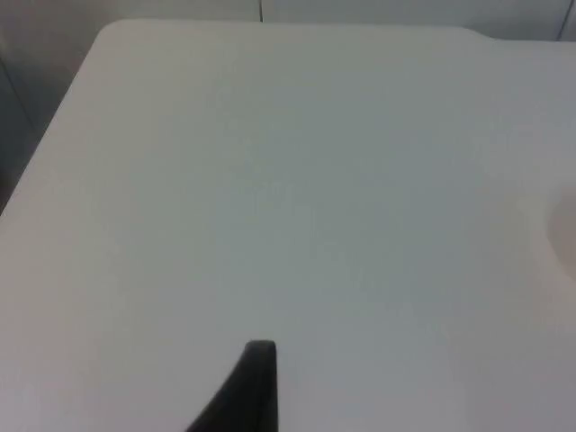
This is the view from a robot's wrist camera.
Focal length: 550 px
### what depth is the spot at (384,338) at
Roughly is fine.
Depth: 0.43 metres.

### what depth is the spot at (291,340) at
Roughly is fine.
Depth: 0.43 metres.

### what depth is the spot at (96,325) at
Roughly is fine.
Depth: 0.44 metres.

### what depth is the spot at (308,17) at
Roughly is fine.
Depth: 0.73 metres.

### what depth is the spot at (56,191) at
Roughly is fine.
Depth: 0.54 metres.

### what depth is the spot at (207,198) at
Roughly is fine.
Depth: 0.53 metres.

